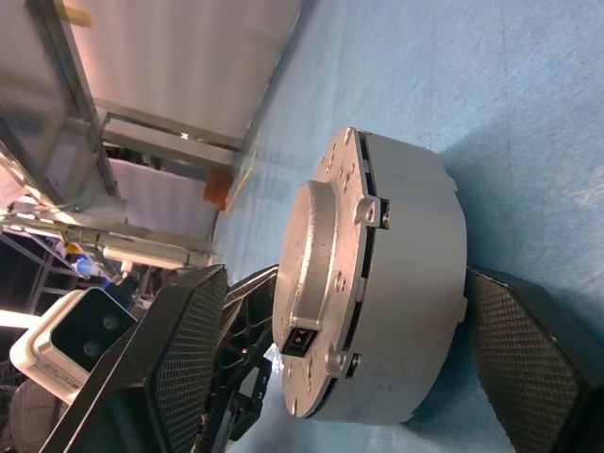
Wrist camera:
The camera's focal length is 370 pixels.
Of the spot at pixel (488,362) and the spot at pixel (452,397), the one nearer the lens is the spot at pixel (488,362).
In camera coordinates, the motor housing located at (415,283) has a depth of 8.8 centimeters.
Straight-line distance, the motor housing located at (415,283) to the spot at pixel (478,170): 5.5 centimeters.
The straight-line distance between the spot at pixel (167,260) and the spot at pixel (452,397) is 95.1 centimeters.
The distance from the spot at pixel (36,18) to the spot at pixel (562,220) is 80.2 centimeters.
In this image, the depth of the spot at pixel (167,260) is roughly 97.5 centimeters.
